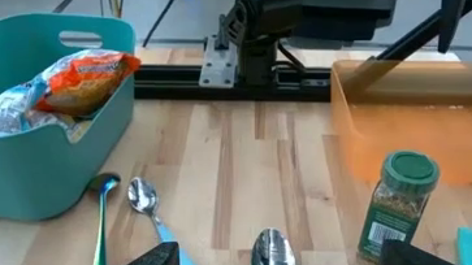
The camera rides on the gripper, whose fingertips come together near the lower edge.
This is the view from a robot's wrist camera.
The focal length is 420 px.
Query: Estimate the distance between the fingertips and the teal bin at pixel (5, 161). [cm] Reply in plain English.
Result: About 33.4 cm.
